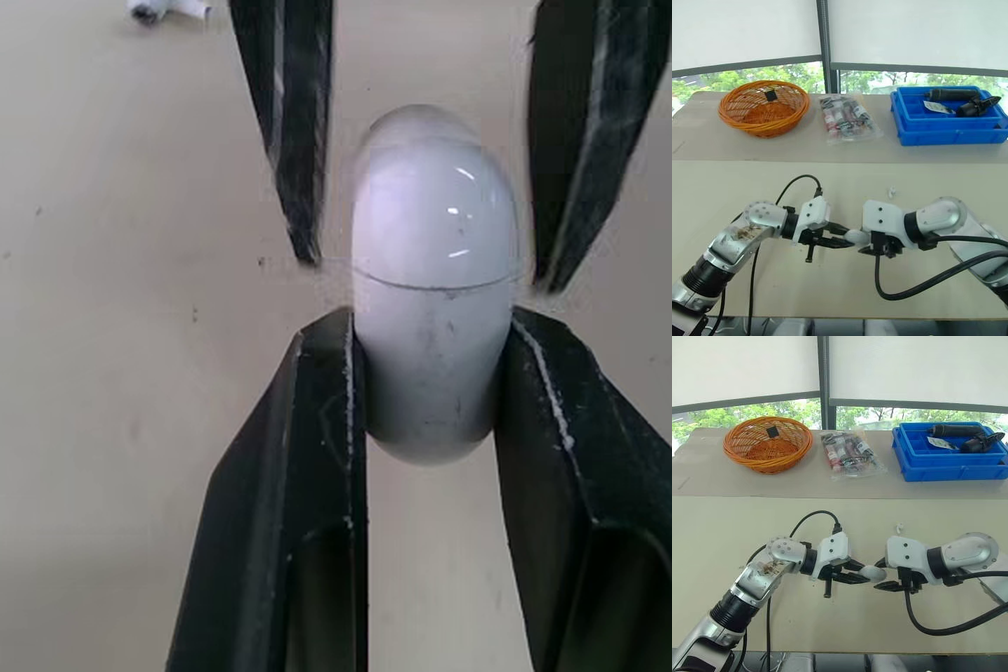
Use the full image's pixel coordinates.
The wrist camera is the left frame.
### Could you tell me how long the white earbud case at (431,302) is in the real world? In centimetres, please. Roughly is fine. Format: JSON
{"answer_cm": 4}

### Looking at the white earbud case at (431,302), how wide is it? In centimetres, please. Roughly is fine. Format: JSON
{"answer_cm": 2}

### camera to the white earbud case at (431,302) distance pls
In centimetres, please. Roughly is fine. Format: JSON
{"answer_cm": 7}

